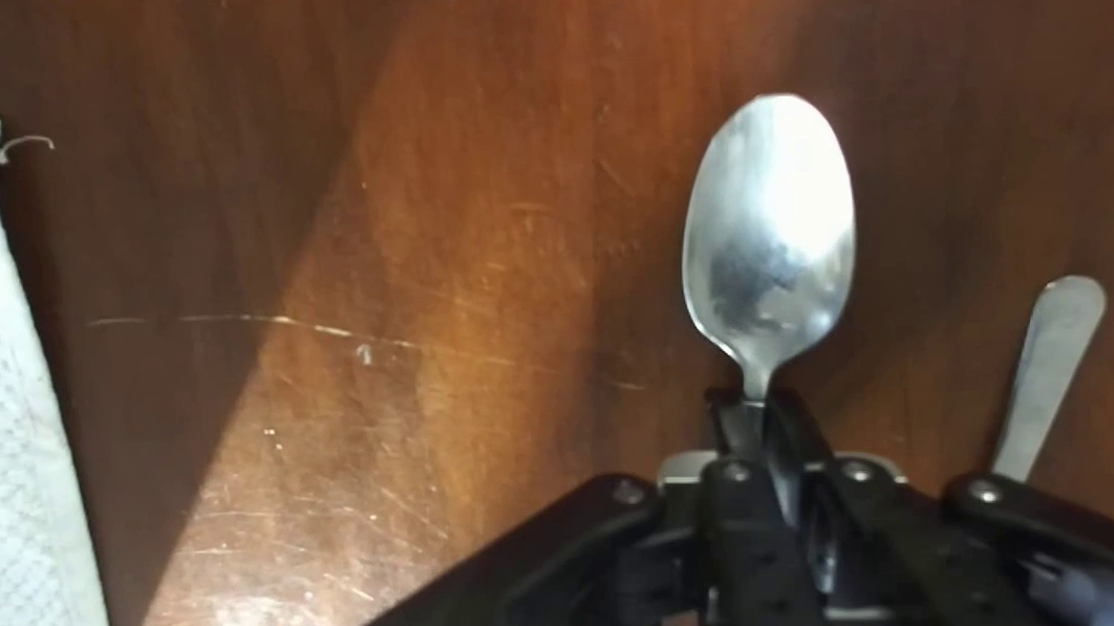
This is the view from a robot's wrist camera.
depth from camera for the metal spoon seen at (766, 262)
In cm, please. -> approximately 14.8cm
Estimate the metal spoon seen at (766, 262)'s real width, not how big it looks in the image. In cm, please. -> approximately 3.3cm
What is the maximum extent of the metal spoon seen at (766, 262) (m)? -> approximately 0.063m
